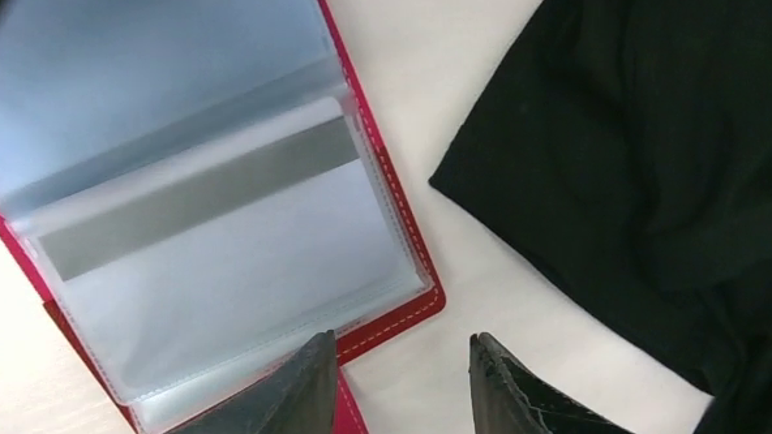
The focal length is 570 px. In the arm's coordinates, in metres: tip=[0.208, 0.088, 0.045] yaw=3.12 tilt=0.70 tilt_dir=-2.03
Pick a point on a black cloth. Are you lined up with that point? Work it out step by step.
Black cloth: pixel (712, 127)
Going straight down, the gripper lands at: (375, 314)
Gap right in the image ≈ 0.106 m
Gap up in the image ≈ 0.056 m
Image right, in the arm's axes = (cos(yaw), sin(yaw)) = (cos(3.12), sin(3.12)) = (-1.000, 0.022)
Image up, in the arm's axes = (-sin(yaw), cos(yaw)) = (-0.022, -1.000)
Move = gap right × image right + gap up × image up = 0.106 × (-1.000, 0.022) + 0.056 × (-0.022, -1.000) = (-0.107, -0.054) m
New position = tip + move = (0.208, 0.088) + (-0.107, -0.054) = (0.101, 0.034) m
Length of the move = √((-0.107)² + (-0.054)²) = 0.120 m
Lined up (within 0.02 m)? 0.120 ≥ 0.02, so no
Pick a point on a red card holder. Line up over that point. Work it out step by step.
Red card holder: pixel (71, 218)
Going straight down, the gripper lands at: (375, 314)
Gap right in the image ≈ -0.079 m
Gap up in the image ≈ 0.032 m
Image right, in the arm's axes = (cos(yaw), sin(yaw)) = (cos(3.12), sin(3.12)) = (-1.000, 0.022)
Image up, in the arm's axes = (-sin(yaw), cos(yaw)) = (-0.022, -1.000)
Move = gap right × image right + gap up × image up = -0.079 × (-1.000, 0.022) + 0.032 × (-0.022, -1.000) = (0.078, -0.034) m
New position = tip + move = (0.208, 0.088) + (0.078, -0.034) = (0.286, 0.054) m
Length of the move = √(0.078² + (-0.034)²) = 0.085 m
Lined up before the move (within 0.02 m)? 0.085 ≥ 0.02, so no
